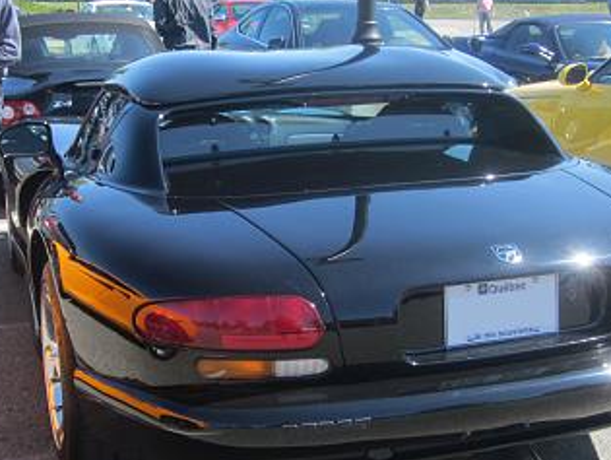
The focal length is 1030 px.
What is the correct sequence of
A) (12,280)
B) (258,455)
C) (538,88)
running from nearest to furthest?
(258,455) < (12,280) < (538,88)

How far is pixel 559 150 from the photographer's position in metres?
3.61

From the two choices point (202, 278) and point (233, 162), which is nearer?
point (202, 278)

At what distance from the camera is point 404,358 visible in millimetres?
2612

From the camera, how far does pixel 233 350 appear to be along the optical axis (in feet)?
8.29

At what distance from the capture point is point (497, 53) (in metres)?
12.2

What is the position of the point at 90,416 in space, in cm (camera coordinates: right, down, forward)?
(-64, 55, 308)

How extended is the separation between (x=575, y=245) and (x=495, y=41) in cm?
1009

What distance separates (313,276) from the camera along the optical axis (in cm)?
257

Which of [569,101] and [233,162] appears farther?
[569,101]

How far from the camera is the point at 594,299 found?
2.80 metres

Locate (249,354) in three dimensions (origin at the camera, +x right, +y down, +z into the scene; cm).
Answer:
(-14, 30, 253)

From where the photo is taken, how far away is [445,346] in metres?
2.65

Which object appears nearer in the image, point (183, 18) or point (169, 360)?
point (169, 360)

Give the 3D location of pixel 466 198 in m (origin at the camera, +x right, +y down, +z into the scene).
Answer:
(0.47, -0.09, 3.02)

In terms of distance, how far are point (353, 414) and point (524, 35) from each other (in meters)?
10.2

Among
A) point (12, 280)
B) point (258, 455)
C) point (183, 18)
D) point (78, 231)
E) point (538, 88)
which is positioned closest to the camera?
point (258, 455)

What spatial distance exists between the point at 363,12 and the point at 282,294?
6749mm

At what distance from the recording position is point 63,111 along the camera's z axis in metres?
7.25

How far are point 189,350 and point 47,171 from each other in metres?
2.30

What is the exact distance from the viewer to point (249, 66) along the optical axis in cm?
369

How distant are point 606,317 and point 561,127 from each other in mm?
3927

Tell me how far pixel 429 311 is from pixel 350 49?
170cm
